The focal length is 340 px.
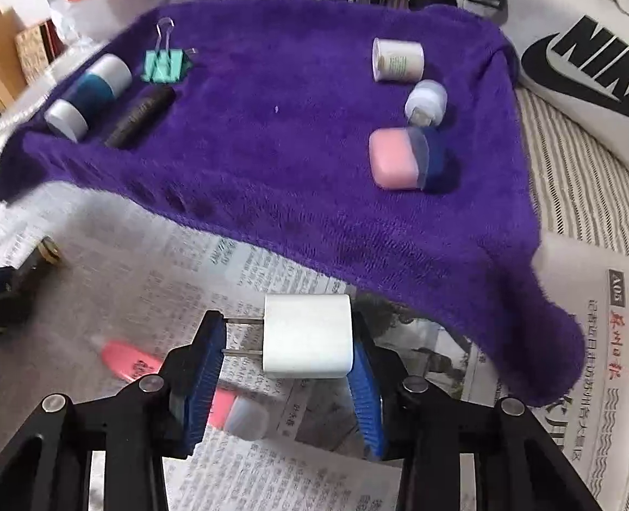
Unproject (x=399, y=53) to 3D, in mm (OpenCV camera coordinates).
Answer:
(58, -129, 182)

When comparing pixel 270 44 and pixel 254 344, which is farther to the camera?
pixel 270 44

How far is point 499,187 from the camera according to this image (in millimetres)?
132

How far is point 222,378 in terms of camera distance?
0.127 metres

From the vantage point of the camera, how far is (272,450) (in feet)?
0.370

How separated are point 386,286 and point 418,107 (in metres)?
0.106

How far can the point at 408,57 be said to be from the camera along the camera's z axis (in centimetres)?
18.3

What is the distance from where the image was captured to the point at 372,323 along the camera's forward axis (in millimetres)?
136

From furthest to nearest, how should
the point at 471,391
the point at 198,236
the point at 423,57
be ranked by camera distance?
the point at 423,57 → the point at 198,236 → the point at 471,391

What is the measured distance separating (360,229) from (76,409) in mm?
103

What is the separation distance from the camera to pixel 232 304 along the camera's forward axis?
0.142 meters

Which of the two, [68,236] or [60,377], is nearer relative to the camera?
[60,377]

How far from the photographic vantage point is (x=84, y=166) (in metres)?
0.152

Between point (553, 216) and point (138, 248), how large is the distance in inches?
9.03

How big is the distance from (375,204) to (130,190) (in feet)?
0.413

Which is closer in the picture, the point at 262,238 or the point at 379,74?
the point at 262,238

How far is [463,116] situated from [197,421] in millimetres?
213

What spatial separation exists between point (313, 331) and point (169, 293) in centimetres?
8.1

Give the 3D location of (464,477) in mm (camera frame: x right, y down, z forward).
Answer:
(61, 88, 102)

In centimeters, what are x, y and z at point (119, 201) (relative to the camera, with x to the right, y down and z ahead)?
(-11.5, -3.1, 17.2)

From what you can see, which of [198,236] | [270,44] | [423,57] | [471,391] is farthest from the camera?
[270,44]

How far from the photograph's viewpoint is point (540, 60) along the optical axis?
17.3cm

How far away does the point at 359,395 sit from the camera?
9.1 centimetres
